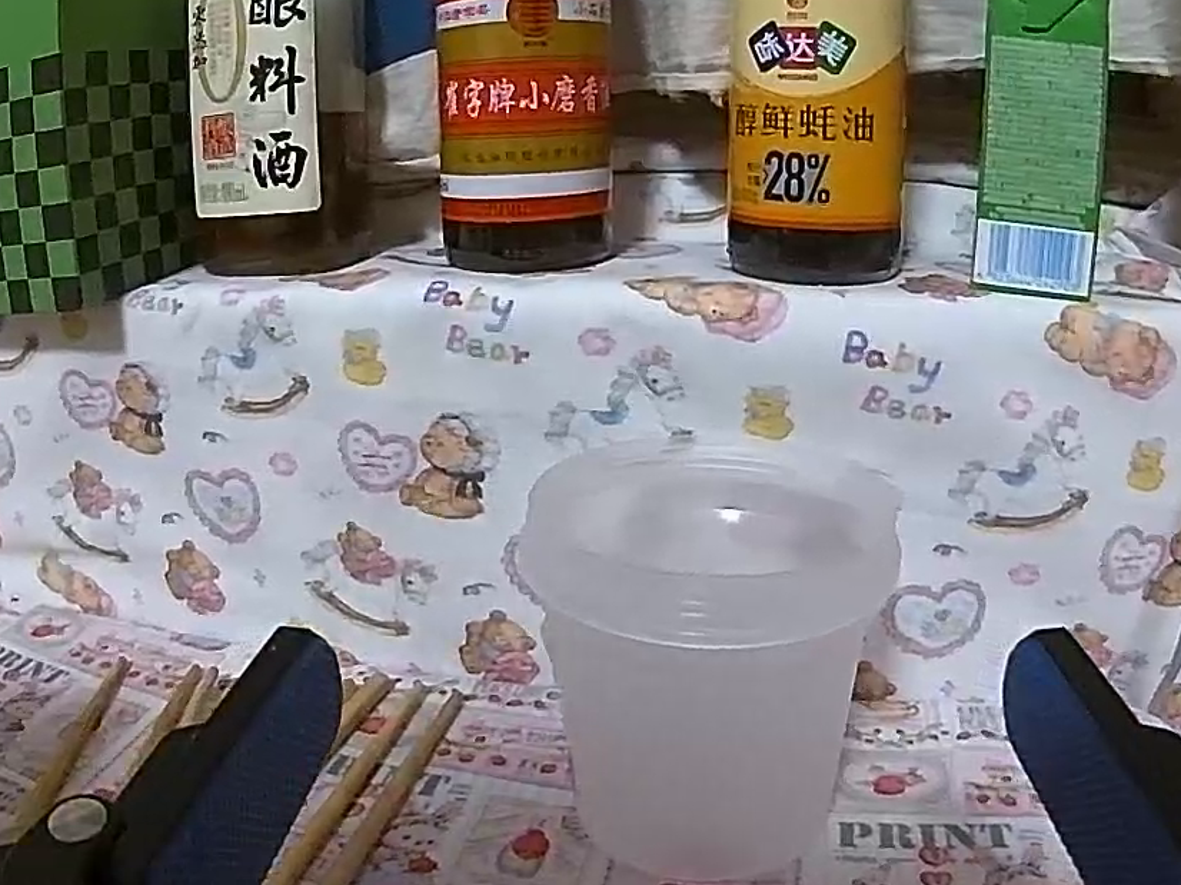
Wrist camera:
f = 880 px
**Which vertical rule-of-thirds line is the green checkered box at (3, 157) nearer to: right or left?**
left

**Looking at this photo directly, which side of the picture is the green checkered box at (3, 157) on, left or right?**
left

